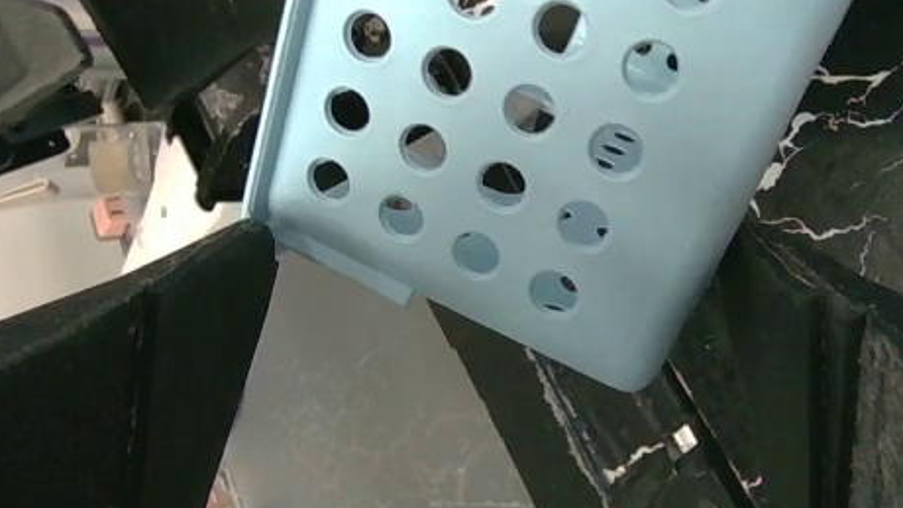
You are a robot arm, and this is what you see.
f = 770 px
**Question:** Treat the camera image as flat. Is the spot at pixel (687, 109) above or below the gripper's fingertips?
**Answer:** above

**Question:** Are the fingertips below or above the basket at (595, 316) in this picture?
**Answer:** above

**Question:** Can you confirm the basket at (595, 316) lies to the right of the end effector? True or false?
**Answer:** true

